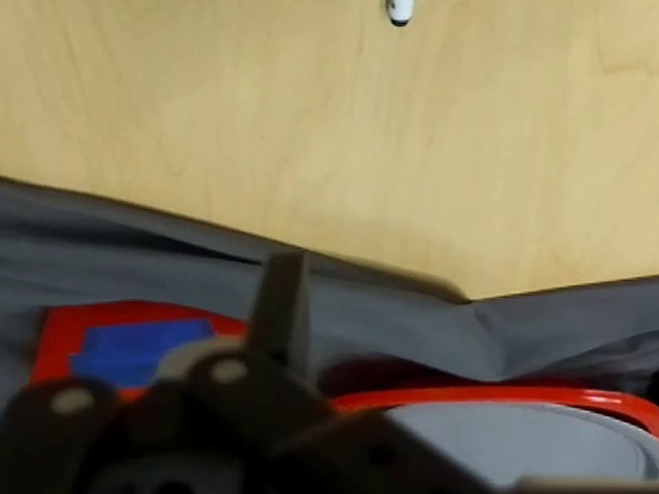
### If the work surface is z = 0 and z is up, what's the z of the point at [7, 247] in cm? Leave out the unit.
2.9

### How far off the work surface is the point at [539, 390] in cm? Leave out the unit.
4.6

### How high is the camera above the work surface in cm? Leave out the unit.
31.6

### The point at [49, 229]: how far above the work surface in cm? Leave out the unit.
1.6

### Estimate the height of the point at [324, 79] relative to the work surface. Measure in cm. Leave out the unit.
0.0

